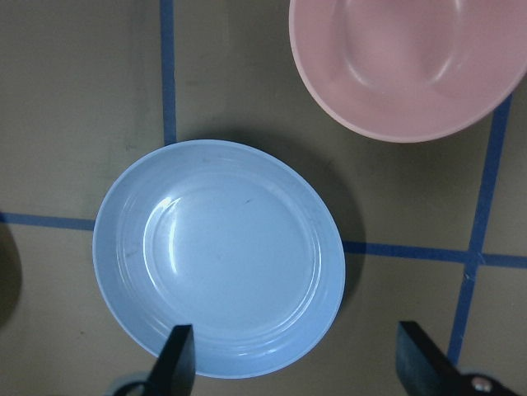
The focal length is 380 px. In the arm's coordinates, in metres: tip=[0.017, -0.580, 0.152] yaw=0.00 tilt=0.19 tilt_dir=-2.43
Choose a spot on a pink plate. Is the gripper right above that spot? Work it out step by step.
Pink plate: pixel (403, 70)
Where the gripper would land: (307, 234)
Error right in the image ≈ 0.064 m
Error up in the image ≈ 0.120 m
Image right, in the arm's axes = (cos(yaw), sin(yaw)) = (cos(0.00), sin(0.00)) = (1.000, 0.000)
Image up, in the arm's axes = (-sin(yaw), cos(yaw)) = (0.000, 1.000)
Move = error right · image right + error up · image up = 0.064 · (1.000, 0.000) + 0.120 · (0.000, 1.000) = (0.064, 0.120) m
Target = tip + move = (0.017, -0.580) + (0.064, 0.120) = (0.081, -0.460) m
Length of the move = √(0.064² + 0.120²) = 0.136 m
Lined up (within 0.02 m)? 0.136 ≥ 0.02, so no
